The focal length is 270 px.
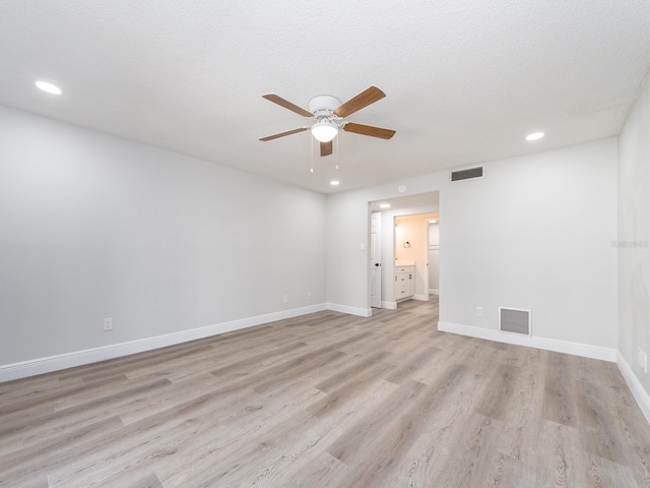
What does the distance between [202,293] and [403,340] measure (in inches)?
115

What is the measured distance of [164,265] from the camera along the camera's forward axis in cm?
355

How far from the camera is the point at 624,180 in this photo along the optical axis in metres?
2.75

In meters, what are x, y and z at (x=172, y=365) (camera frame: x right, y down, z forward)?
(-1.63, 1.30, 2.93)

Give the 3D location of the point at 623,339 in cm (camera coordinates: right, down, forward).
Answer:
(303, 97, 279)

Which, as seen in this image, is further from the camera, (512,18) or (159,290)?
(159,290)

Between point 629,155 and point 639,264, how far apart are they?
3.61 ft

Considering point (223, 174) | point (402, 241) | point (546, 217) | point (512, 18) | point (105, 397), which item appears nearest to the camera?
point (512, 18)

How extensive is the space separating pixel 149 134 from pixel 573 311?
212 inches

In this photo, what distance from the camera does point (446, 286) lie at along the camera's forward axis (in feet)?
13.9

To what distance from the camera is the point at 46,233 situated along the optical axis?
2750 mm

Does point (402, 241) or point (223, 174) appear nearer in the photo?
point (223, 174)

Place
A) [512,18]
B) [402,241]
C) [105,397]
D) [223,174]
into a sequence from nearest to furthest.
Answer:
[512,18], [105,397], [223,174], [402,241]

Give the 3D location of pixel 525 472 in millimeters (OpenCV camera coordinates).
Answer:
(1099, 1250, 1500)

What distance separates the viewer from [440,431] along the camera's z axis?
1852 millimetres

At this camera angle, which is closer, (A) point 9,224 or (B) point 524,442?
(B) point 524,442

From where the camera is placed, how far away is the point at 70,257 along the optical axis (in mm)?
2879

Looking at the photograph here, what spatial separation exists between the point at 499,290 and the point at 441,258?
34.2 inches

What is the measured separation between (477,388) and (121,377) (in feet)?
10.9

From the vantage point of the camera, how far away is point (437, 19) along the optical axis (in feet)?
5.05

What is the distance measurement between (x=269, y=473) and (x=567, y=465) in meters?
1.68

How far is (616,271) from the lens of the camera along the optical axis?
3021 millimetres

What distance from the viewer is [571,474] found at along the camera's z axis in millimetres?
1489
